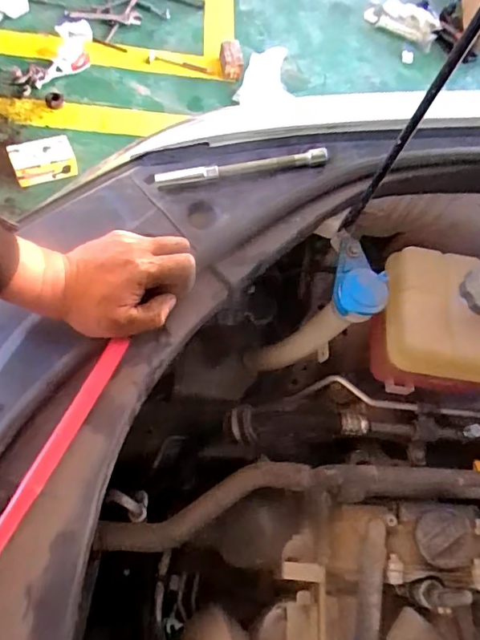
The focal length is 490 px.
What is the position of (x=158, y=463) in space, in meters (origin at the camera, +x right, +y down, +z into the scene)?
(-0.123, 0.216, 0.738)

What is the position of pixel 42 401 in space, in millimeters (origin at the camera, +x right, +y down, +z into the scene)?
(-166, 68, 410)

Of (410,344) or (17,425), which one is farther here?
(410,344)

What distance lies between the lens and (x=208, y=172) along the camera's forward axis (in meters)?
0.500

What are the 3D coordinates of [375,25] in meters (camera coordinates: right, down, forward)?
(0.620, -1.352, 2.240)

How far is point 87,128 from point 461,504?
1.501 meters

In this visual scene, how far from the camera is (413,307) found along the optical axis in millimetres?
512

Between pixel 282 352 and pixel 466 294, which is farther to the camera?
pixel 282 352

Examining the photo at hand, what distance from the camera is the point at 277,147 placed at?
20.64 inches

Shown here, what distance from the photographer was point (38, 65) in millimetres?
1548

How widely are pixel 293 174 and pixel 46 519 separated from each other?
1.272 feet

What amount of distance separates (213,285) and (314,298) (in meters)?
0.337

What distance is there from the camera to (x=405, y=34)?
2.204 meters

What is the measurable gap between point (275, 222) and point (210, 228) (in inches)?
2.59

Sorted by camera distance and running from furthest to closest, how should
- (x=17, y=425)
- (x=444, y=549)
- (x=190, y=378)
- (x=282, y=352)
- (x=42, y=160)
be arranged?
(x=42, y=160), (x=190, y=378), (x=282, y=352), (x=444, y=549), (x=17, y=425)

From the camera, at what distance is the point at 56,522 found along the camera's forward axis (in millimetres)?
367

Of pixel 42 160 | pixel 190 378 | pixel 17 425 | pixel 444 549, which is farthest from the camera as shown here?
pixel 42 160

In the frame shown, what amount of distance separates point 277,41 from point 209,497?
1.917 m

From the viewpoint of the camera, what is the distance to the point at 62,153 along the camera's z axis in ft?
4.583

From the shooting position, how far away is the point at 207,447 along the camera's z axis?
0.735 m

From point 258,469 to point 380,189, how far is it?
0.332 m

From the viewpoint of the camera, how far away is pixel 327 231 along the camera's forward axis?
522 millimetres

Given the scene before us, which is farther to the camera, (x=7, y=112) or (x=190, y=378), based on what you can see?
(x=7, y=112)
